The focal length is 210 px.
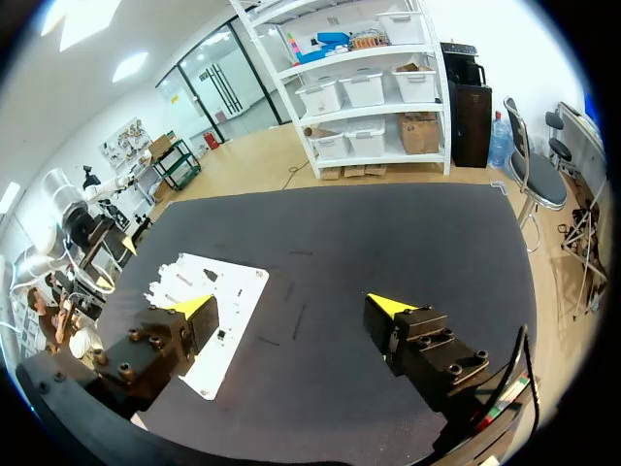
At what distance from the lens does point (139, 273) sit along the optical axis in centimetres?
55.0

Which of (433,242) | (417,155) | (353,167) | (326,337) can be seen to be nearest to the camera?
(326,337)

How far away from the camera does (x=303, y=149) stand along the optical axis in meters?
2.154

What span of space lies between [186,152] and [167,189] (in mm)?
764

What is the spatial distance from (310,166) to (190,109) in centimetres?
318.6

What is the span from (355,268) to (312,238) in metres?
0.105

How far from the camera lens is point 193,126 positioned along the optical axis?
11.469 feet

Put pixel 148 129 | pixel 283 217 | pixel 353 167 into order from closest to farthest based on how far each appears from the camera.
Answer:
pixel 283 217 < pixel 353 167 < pixel 148 129

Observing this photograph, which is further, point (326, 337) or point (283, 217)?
point (283, 217)

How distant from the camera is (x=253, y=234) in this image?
1.463ft

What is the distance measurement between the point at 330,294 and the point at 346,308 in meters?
0.035

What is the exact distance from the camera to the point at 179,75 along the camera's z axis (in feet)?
8.560

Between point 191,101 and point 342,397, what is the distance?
14.661 feet

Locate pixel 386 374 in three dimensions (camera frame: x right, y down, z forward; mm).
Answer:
(105, 176, 182)

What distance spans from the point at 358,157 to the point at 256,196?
3.850ft

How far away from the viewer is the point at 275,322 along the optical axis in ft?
0.943

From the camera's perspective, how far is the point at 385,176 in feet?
4.677

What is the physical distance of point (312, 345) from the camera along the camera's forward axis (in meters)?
0.244

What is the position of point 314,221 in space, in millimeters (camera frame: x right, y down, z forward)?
(31, -10, 402)

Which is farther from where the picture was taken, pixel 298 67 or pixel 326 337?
pixel 298 67

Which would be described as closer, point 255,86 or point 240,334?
point 240,334

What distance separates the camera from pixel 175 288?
416 mm

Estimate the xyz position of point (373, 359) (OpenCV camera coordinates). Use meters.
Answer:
(0.091, 0.163, 0.202)
